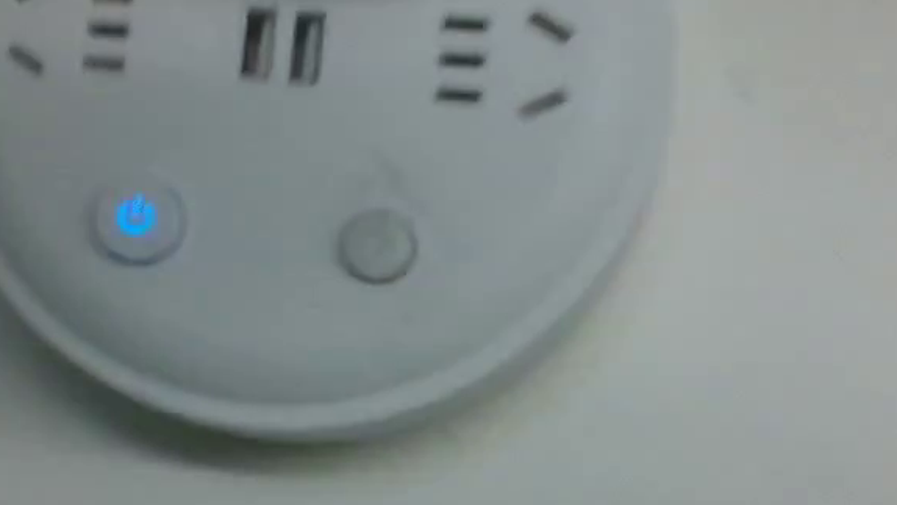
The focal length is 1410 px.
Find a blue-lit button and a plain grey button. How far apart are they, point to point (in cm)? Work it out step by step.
Blue-lit button: pixel (136, 221), depth ≈ 24.4 cm
Plain grey button: pixel (377, 244), depth ≈ 24.0 cm
Offset across the image ≈ 4.2 cm
Depth offset = 24.4 − 24.0 = 0.4 cm
Total distance = √(offset across the image² + depth offset²) = √(4.2² + 0.4²) = 4.2 cm
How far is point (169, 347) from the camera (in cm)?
24.4
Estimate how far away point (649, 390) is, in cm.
26.5
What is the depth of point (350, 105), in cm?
24.4
